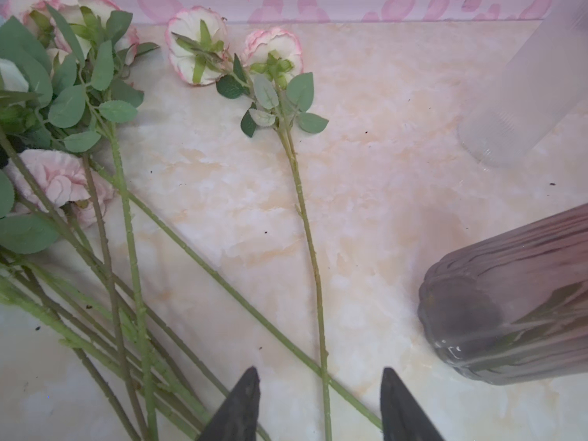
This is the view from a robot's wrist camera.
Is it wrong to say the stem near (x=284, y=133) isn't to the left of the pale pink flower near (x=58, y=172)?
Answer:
no
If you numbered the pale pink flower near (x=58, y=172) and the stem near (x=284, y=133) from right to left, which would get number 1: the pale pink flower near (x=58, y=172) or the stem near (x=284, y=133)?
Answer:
the stem
